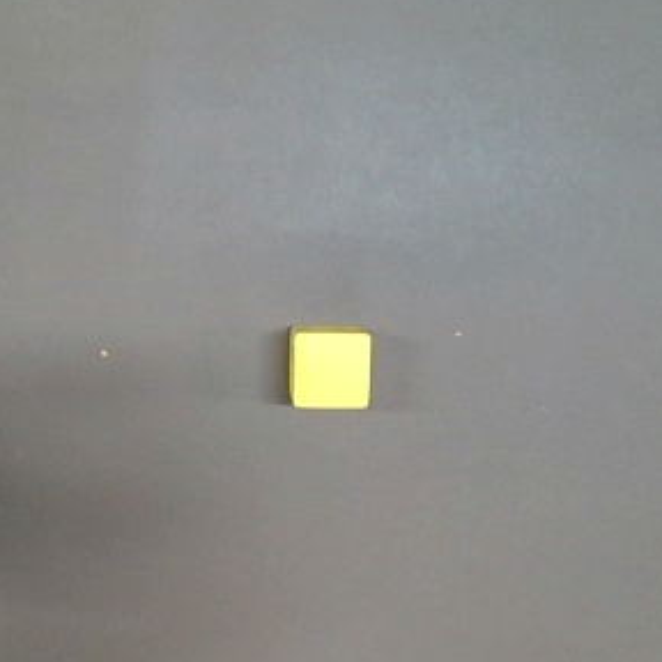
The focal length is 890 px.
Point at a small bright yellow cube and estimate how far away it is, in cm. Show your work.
Pixel: (329, 355)
Edge pixels: (290, 367), (371, 367)
Size in the image = 371 - 290 = 81 px
Physical size ≈ 5.2 cm
Depth = focal length × physical size / size in the image = 890 × 5.2 / 81 = 57.1 cm
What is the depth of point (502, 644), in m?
0.668
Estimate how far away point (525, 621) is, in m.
0.663
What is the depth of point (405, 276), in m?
0.609
